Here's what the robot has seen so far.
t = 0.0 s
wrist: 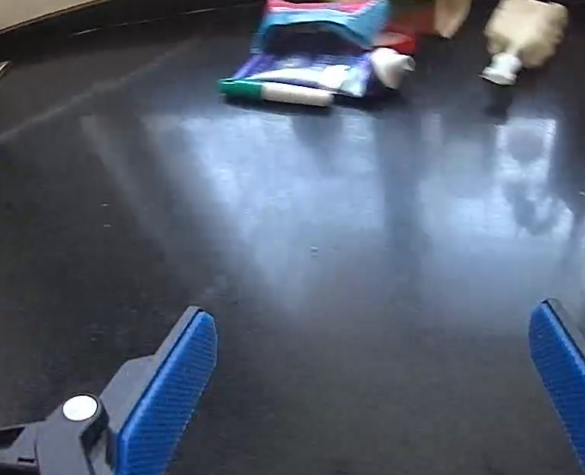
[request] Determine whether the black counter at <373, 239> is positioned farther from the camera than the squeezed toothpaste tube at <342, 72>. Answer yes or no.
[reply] no
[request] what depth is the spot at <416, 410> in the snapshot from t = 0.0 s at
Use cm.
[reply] 17.9
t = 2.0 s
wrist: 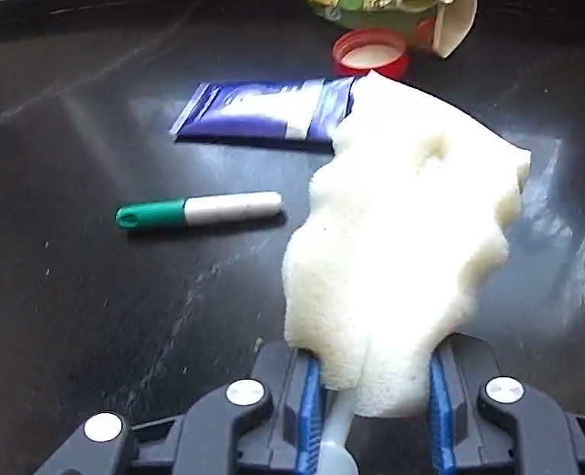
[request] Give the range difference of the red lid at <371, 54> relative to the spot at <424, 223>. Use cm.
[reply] 19.2
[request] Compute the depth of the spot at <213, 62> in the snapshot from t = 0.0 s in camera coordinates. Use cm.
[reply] 40.8
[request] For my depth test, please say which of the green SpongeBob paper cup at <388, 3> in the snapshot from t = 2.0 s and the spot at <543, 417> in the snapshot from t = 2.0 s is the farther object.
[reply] green SpongeBob paper cup at <388, 3> in the snapshot from t = 2.0 s
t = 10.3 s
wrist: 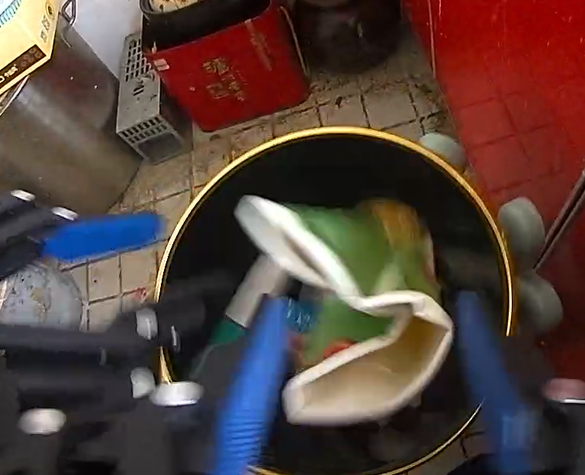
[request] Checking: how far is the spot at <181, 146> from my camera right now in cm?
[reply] 98.7
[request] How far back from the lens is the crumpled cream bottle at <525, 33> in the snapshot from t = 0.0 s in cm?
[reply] 27.5
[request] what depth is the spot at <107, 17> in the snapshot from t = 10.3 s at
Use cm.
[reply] 94.6
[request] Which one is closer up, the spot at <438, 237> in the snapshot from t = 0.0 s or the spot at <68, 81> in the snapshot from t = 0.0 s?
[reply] spot at <438, 237> in the snapshot from t = 0.0 s
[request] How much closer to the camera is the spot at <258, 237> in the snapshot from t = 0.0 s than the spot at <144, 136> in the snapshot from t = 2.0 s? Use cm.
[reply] 5.5
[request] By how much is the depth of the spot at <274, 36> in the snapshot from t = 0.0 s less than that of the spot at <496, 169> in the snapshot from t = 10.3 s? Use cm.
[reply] 14.2
